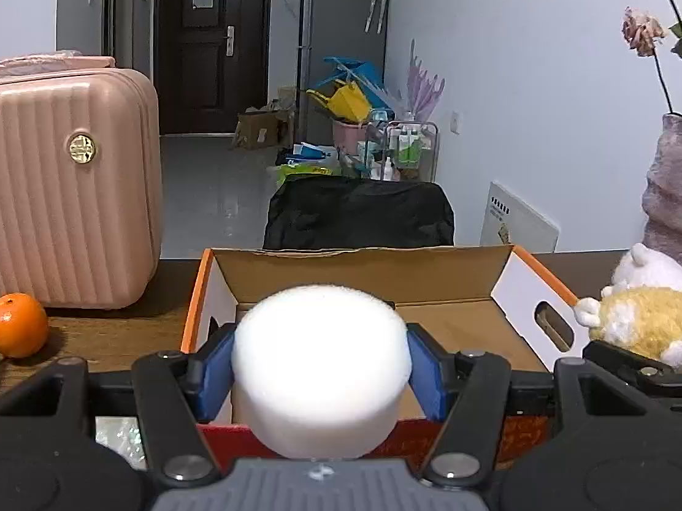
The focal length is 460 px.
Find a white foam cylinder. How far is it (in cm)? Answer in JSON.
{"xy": [320, 372], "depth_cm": 11.6}
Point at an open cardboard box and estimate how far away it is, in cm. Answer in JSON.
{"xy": [522, 290], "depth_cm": 44.4}
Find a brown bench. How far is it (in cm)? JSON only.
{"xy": [105, 339], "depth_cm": 39.2}
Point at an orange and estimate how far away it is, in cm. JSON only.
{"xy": [18, 325], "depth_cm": 33.2}
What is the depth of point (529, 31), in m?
1.224
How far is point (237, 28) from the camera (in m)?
4.263
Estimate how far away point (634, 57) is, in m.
0.799
